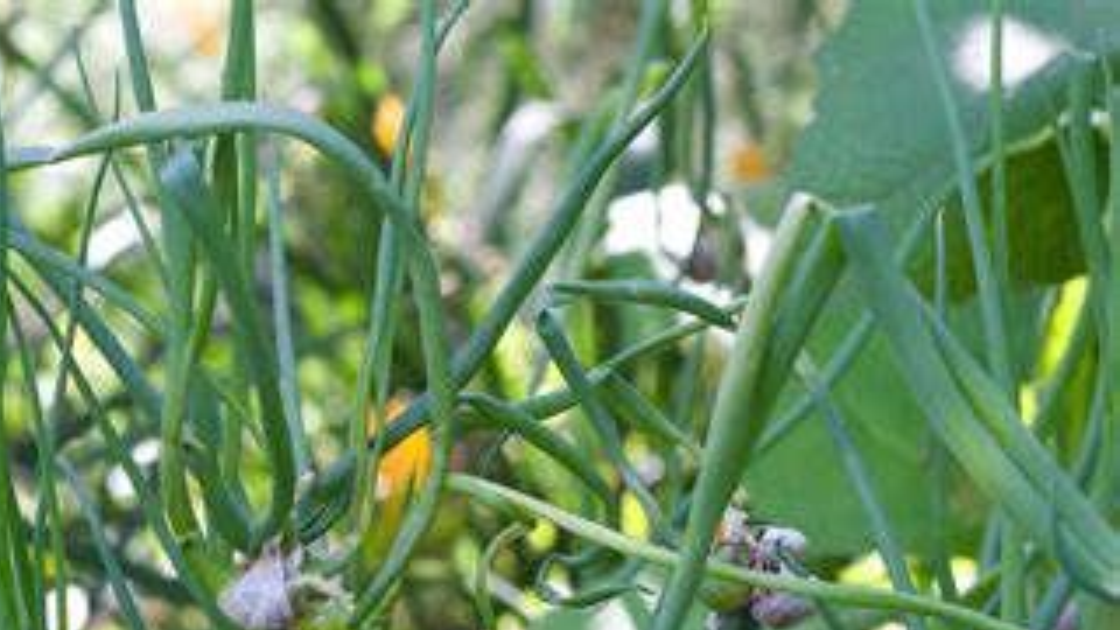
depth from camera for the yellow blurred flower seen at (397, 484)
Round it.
1.6 m

